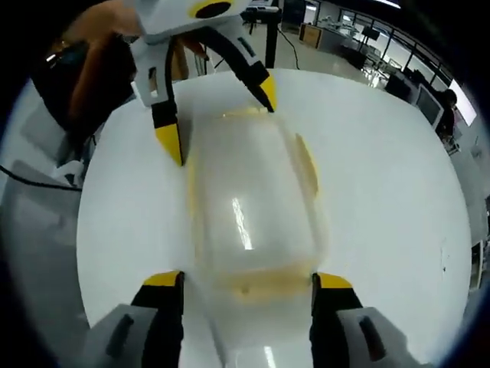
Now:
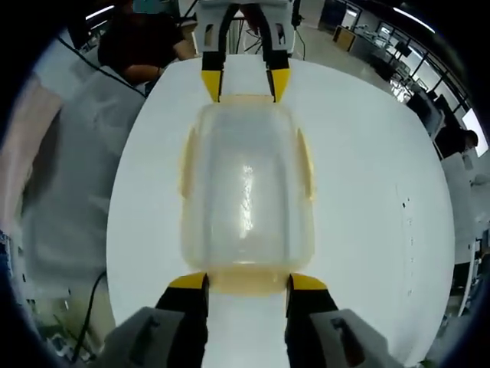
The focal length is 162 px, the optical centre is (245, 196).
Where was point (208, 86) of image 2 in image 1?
moved
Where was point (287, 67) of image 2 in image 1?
moved
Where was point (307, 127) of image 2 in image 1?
[368, 238]
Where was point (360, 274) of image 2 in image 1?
out of view
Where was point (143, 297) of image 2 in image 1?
out of view
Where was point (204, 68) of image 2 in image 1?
moved
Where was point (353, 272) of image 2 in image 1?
out of view
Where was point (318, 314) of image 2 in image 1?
on the gripper
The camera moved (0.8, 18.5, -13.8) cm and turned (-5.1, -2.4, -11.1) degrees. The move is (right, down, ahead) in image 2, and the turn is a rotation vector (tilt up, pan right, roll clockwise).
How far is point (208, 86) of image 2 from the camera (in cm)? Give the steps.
Same point in image 1: it moved, so can't triangulate
Depth ≈ 14.5 cm
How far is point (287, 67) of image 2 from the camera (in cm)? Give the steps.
Same point in image 1: it moved, so can't triangulate
Depth ≈ 12.8 cm
